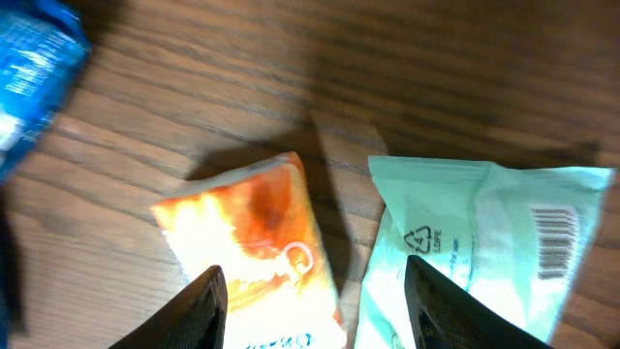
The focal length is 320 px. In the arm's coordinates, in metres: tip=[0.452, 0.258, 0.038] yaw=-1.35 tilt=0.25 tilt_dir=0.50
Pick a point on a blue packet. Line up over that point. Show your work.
Blue packet: pixel (44, 43)
Going straight down, the gripper lands at: (310, 260)
Offset right in the image ≈ -0.088 m
Offset up in the image ≈ 0.074 m
Image right, in the arm's axes = (cos(yaw), sin(yaw)) = (cos(-1.35), sin(-1.35)) = (0.219, -0.976)
Image up, in the arm's axes = (-sin(yaw), cos(yaw)) = (0.976, 0.219)
Move = offset right * image right + offset up * image up = -0.088 * (0.219, -0.976) + 0.074 * (0.976, 0.219) = (0.053, 0.102) m
Target = tip + move = (0.452, 0.258) + (0.053, 0.102) = (0.505, 0.360) m
Length of the move = sqrt(0.053^2 + 0.102^2) = 0.115 m
Lined up to begin with (within 0.02 m)? 0.115 >= 0.02, so no
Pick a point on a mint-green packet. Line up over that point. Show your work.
Mint-green packet: pixel (498, 223)
Going straight down, the gripper lands at: (310, 260)
Offset right in the image ≈ 0.060 m
Offset up in the image ≈ 0.017 m
Image right, in the arm's axes = (cos(yaw), sin(yaw)) = (cos(-1.35), sin(-1.35)) = (0.219, -0.976)
Image up, in the arm's axes = (-sin(yaw), cos(yaw)) = (0.976, 0.219)
Move = offset right * image right + offset up * image up = 0.060 * (0.219, -0.976) + 0.017 * (0.976, 0.219) = (0.030, -0.055) m
Target = tip + move = (0.452, 0.258) + (0.030, -0.055) = (0.482, 0.203) m
Length of the move = sqrt(0.030^2 + (-0.055)^2) = 0.063 m
Lined up to begin with (within 0.02 m)? 0.063 >= 0.02, so no
